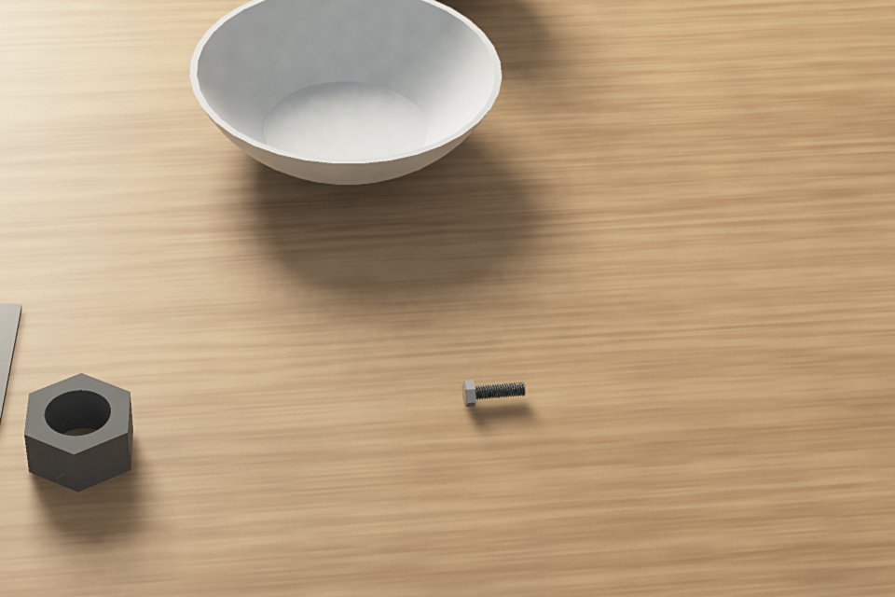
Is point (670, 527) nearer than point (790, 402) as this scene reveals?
Yes

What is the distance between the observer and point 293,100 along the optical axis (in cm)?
100.8

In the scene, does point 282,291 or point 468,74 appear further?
point 468,74

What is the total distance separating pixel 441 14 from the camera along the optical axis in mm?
1011

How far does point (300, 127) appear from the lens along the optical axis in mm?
993

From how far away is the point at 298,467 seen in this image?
83.5cm

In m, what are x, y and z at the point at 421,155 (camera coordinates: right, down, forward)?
(-0.011, -0.061, 0.929)

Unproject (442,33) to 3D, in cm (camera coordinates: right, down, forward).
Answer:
(-0.2, -12.3, 101.2)

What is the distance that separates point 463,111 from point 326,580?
27.3 cm

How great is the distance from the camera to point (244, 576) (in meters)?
0.792

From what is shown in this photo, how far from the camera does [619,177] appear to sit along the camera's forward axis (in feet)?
3.215

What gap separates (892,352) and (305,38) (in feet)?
1.029

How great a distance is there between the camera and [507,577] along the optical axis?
0.797 m

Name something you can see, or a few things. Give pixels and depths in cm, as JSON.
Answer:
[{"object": "nut", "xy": [84, 451], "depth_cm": 81.0}, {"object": "bolt", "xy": [490, 391], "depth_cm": 86.2}]

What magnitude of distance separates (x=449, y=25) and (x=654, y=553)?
30.8cm

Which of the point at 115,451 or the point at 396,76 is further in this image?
the point at 396,76

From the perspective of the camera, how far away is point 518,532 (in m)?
0.814

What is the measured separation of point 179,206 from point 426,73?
13.9 cm
